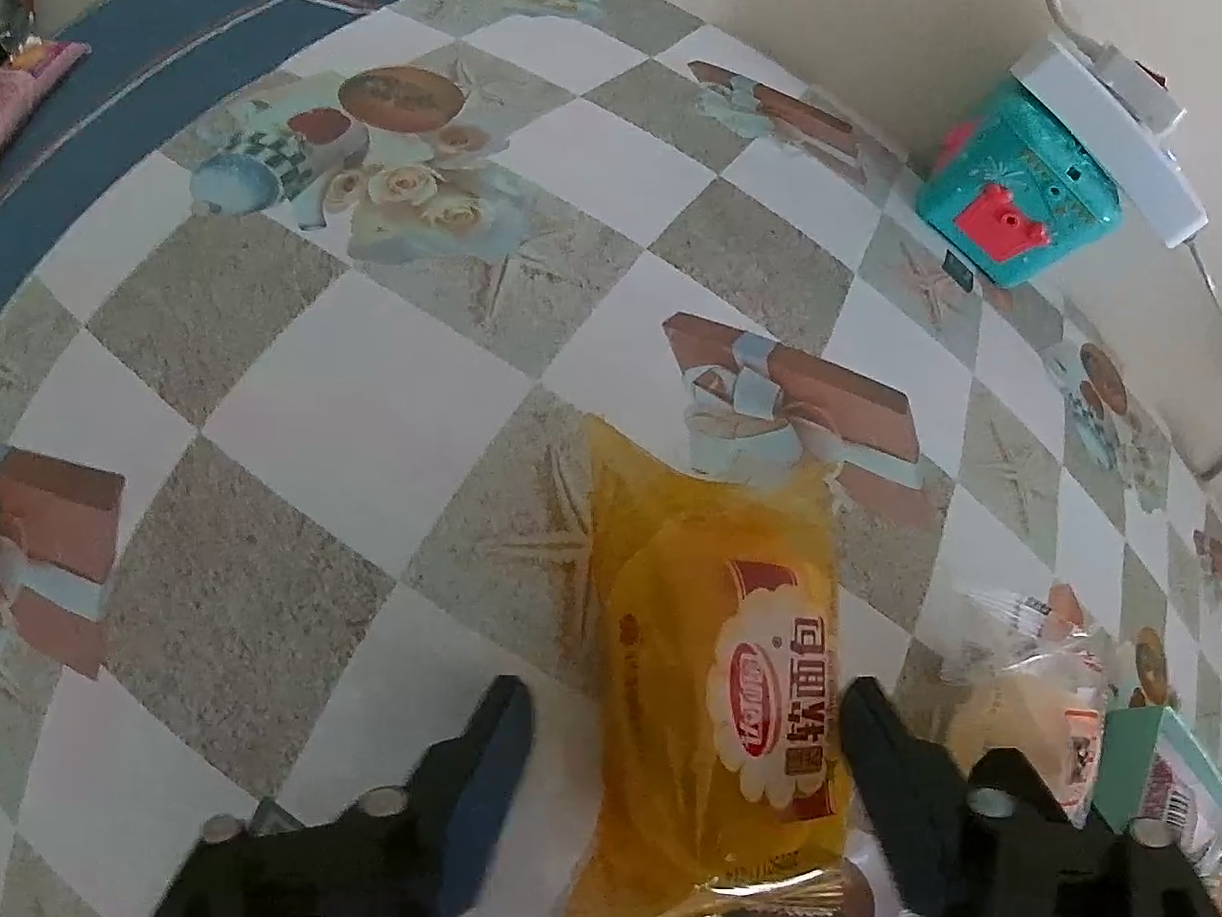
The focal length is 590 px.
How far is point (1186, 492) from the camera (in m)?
0.310
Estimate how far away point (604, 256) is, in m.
0.166
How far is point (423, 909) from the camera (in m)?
0.061
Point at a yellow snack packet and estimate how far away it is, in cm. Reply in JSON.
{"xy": [723, 806], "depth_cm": 10.1}
